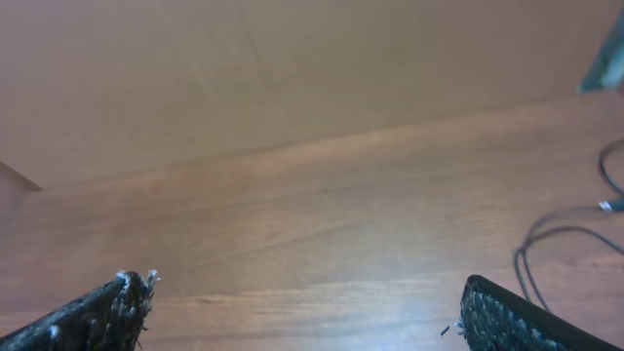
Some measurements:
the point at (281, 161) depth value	0.801 m.
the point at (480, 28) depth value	0.597 m.
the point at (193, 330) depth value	0.590 m.
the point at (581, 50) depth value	0.628 m.
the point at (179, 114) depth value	0.759 m.
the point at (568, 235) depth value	0.526 m.
